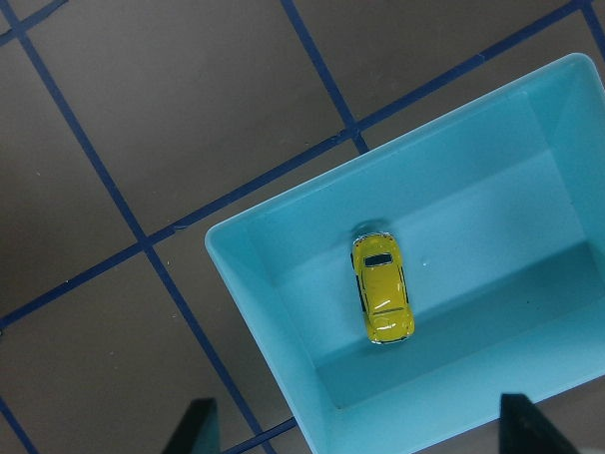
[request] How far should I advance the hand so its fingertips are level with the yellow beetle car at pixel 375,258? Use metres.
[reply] 0.274
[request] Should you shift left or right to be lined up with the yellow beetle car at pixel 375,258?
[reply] right
